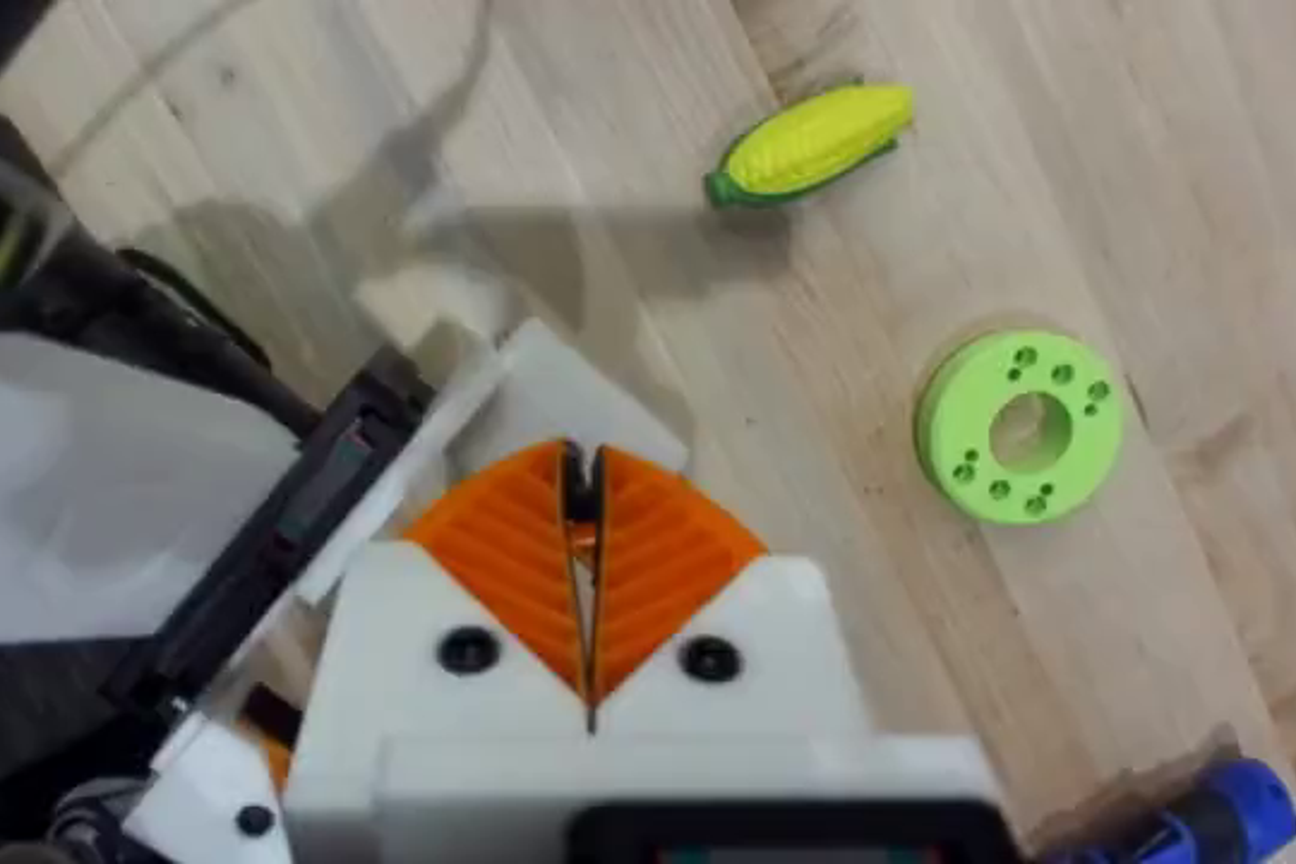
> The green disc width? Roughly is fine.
4 inches
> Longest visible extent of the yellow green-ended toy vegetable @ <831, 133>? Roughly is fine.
4 inches
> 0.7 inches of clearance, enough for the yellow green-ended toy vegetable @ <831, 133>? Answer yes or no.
no
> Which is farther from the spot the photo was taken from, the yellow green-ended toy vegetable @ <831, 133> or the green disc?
the green disc
